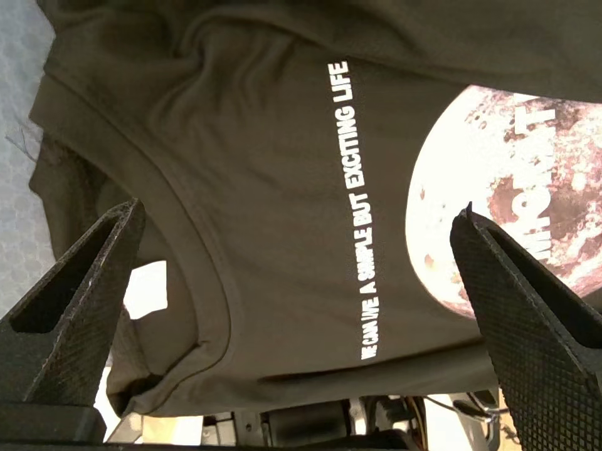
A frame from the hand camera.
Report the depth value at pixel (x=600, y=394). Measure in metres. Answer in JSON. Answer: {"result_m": 0.070}
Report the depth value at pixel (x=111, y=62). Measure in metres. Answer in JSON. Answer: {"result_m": 0.145}
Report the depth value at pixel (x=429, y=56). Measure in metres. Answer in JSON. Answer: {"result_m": 0.174}
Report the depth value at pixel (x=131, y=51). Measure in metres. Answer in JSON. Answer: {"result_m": 0.150}
